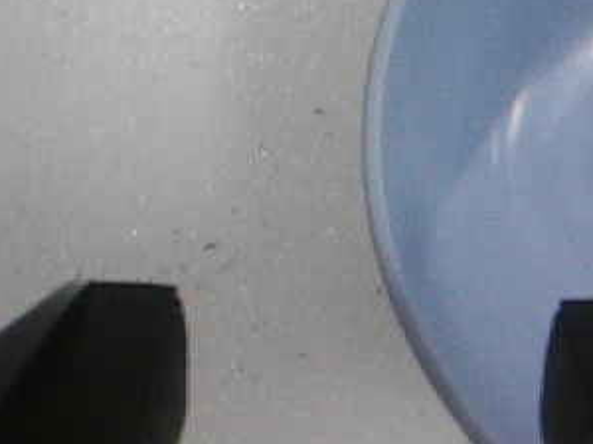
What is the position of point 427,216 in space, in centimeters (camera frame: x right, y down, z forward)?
(2.6, -0.1, 18.8)

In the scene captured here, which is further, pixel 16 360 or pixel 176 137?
pixel 176 137

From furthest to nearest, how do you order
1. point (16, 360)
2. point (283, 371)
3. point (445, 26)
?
point (283, 371) → point (445, 26) → point (16, 360)

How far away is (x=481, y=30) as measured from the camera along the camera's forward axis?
191 millimetres

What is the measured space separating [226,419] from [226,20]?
3.43 inches

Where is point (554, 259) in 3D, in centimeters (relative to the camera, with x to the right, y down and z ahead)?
(5.5, 0.8, 20.6)

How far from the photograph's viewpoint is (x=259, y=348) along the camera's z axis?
211mm

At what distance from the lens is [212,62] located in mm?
218

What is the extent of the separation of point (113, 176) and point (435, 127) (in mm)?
74

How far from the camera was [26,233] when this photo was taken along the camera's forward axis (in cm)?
21.8

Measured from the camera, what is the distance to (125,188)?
0.711 ft

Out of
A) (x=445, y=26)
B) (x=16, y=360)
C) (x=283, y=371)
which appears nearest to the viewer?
(x=16, y=360)

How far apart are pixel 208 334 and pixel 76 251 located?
34 millimetres

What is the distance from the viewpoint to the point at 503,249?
207mm

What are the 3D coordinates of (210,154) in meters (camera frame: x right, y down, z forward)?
(-0.019, -0.015, 0.216)

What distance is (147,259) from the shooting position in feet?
0.70

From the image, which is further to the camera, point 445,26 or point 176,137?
point 176,137

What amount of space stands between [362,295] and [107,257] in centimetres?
5.6

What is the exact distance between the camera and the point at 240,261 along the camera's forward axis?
21.3cm

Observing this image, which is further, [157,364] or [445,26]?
[445,26]

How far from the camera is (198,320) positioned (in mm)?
212
